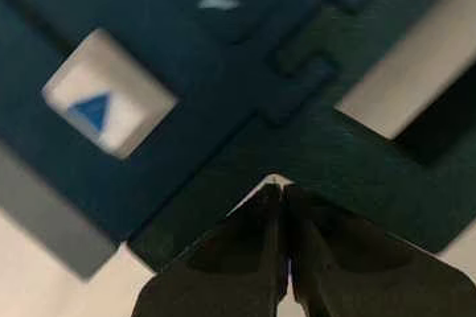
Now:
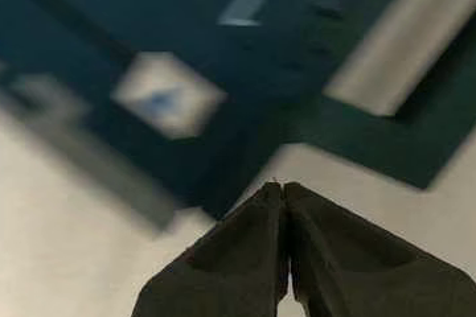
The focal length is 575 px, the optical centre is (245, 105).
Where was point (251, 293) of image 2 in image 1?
on the gripper
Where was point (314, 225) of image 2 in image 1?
on the gripper
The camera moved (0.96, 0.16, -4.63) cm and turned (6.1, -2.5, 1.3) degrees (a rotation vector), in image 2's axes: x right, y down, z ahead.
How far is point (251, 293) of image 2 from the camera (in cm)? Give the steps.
Same point in image 1: it moves with the camera, so can't triangulate
Depth by eye ≈ 8.2 cm
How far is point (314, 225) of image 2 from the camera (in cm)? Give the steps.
Same point in image 1: it moves with the camera, so can't triangulate
Depth by eye ≈ 10.8 cm
